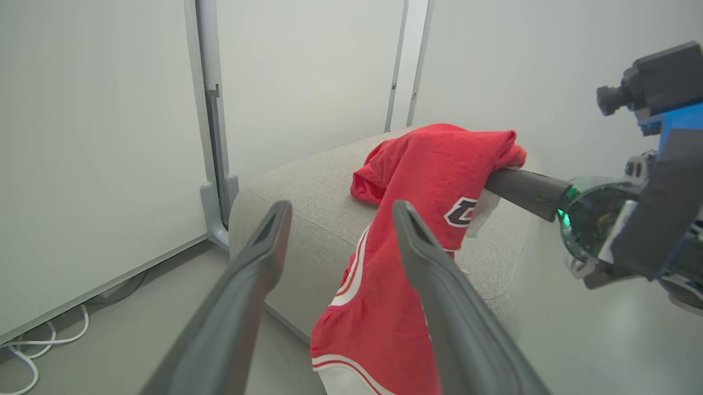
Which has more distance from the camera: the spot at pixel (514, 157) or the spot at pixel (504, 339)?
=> The spot at pixel (514, 157).
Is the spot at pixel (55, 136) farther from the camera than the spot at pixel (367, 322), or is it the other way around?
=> The farther one is the spot at pixel (55, 136).
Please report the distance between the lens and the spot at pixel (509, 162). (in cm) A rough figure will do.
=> Close to 18 centimeters.
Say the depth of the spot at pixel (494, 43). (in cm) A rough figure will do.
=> 124 centimeters, roughly.
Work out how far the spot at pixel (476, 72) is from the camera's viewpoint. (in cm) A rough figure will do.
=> 133 centimeters, roughly.
